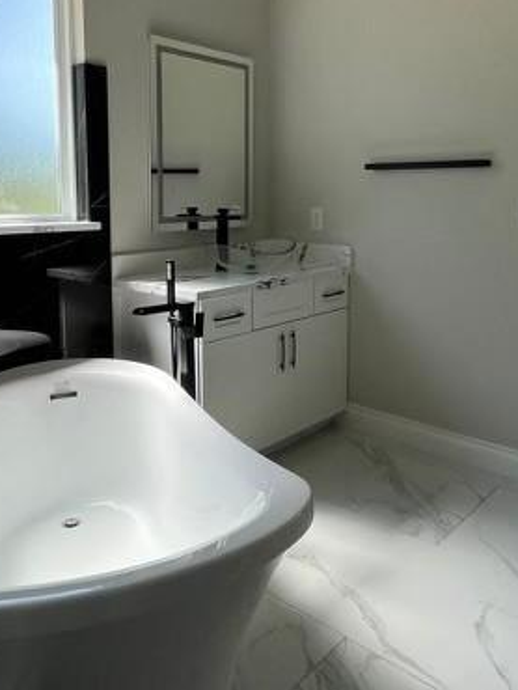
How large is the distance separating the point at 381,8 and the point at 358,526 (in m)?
2.20

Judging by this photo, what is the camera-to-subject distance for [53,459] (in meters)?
2.01

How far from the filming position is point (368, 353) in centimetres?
290

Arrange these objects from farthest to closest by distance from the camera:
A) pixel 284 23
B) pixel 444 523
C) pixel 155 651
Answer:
pixel 284 23, pixel 444 523, pixel 155 651

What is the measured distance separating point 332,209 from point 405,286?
542 mm

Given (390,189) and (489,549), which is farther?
(390,189)

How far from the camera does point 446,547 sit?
6.90ft

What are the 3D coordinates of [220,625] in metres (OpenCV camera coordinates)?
(-0.07, 0.47, 1.10)

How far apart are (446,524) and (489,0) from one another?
6.66 feet

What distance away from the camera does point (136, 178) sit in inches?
96.8

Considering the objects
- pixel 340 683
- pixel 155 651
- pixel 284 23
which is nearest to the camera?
pixel 155 651

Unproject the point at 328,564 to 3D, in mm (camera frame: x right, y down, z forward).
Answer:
(228, 680, 2034)

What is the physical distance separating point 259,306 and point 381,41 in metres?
1.35

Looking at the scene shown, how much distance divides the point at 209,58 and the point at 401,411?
1898mm

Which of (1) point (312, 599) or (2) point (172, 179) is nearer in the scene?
(1) point (312, 599)

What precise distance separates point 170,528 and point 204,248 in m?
1.41

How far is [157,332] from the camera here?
2.37m

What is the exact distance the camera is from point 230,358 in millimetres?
2322

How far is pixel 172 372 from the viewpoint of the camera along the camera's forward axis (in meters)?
2.31

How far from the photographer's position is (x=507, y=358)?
2.45 meters

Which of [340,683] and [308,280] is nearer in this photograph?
[340,683]

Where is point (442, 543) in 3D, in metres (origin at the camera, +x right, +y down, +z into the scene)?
(0.63, 0.65, 2.12)

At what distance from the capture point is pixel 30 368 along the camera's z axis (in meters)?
2.11
